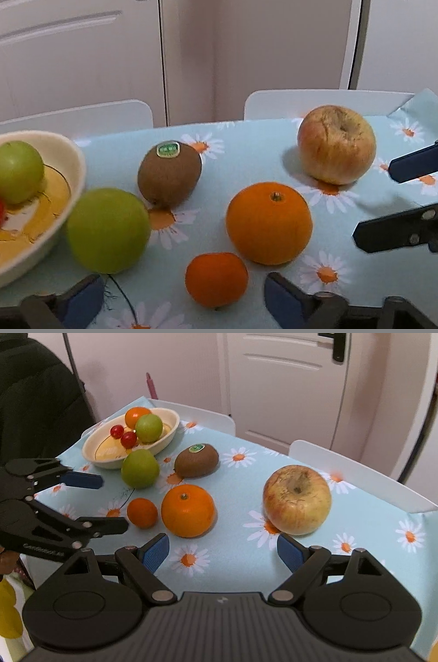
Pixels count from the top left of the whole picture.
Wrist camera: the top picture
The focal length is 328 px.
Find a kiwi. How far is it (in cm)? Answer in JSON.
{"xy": [170, 174], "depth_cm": 24.4}
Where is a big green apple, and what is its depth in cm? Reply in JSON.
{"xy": [108, 230], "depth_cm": 18.6}
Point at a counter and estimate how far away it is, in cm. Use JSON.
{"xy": [232, 147], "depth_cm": 31.9}
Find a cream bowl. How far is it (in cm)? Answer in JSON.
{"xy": [77, 165], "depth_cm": 25.3}
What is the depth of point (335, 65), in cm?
42.7
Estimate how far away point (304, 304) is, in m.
0.11
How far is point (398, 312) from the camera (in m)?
0.08
